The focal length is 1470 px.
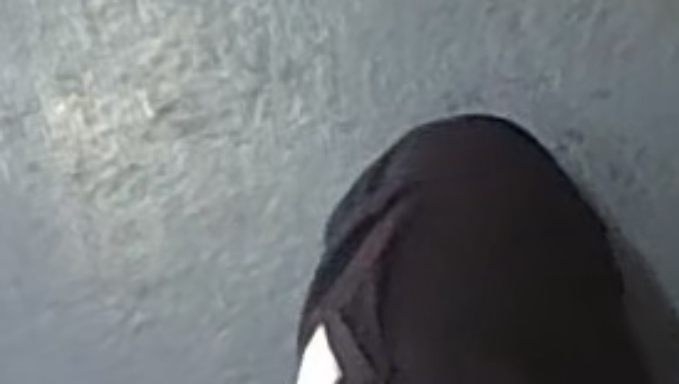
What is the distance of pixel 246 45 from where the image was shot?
1029mm

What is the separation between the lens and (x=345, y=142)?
1.01 meters

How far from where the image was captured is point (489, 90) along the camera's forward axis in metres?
0.99

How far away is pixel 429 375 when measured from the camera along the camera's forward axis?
0.75m

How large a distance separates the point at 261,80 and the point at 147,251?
14.1 cm

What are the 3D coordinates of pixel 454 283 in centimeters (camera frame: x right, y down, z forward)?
(6.2, 4.9, 78.3)

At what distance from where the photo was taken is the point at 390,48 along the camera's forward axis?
39.76 inches

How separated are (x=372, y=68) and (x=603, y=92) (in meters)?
0.16

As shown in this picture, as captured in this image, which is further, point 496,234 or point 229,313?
point 229,313

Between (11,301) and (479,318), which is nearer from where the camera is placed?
(479,318)

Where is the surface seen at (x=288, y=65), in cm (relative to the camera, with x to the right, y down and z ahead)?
(-3.4, -8.7, 102.3)

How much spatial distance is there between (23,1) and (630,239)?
44.7cm

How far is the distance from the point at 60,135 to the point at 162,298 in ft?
0.44

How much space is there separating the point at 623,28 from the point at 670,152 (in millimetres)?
90

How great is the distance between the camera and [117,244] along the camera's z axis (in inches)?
40.14

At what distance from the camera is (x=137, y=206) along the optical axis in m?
1.02

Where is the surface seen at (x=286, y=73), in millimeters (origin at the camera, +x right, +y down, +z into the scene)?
(-36, -82, 1024)

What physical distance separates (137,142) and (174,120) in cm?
3.0

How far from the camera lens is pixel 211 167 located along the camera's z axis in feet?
3.35

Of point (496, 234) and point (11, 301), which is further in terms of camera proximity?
point (11, 301)

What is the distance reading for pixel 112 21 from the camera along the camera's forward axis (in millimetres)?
1039
